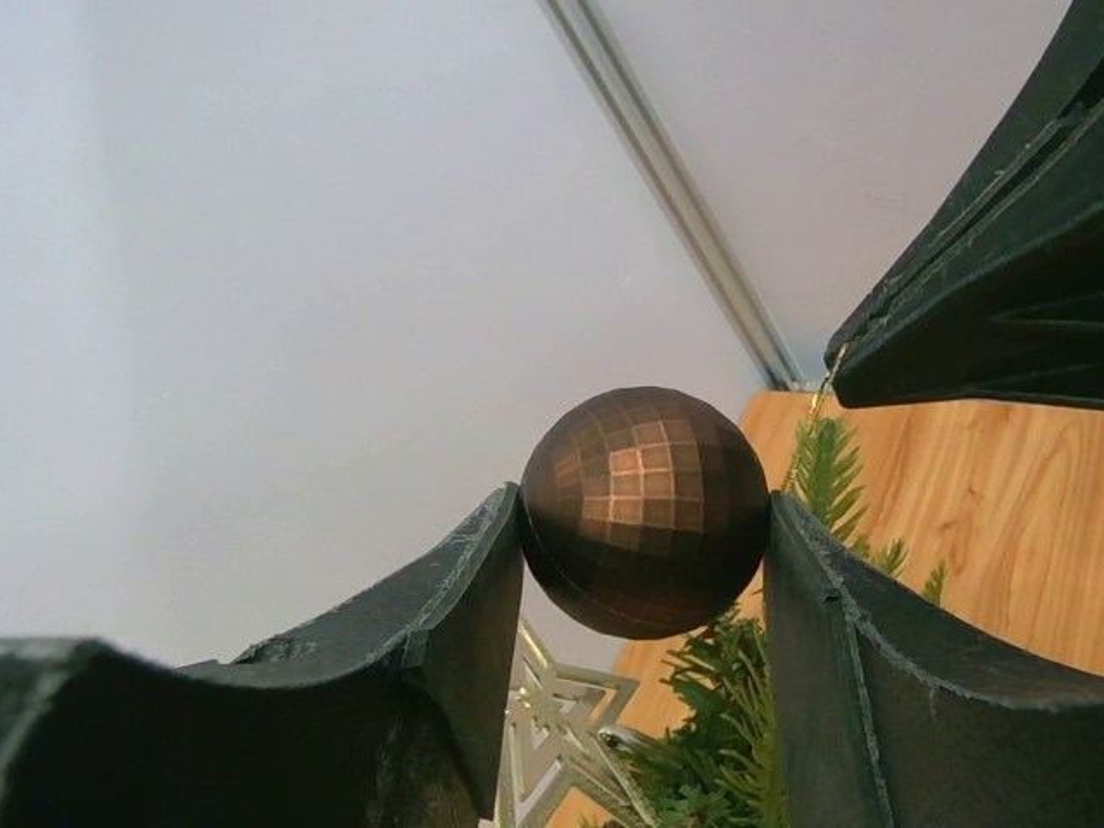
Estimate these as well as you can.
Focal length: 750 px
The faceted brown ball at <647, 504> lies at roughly 12 cm from the camera.
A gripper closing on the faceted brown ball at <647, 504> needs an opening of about 4 cm.
